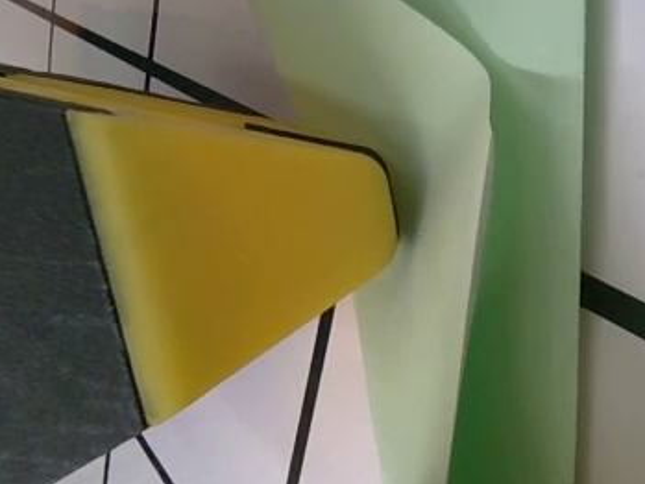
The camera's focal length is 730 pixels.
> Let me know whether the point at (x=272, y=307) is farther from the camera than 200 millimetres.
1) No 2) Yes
1
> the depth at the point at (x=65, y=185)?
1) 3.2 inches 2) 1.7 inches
1
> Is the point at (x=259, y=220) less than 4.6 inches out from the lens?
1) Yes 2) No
1
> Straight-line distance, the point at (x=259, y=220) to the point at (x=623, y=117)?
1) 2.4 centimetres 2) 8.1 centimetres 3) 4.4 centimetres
3
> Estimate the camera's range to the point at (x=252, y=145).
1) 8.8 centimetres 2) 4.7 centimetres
1
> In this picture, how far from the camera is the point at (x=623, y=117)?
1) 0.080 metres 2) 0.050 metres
1
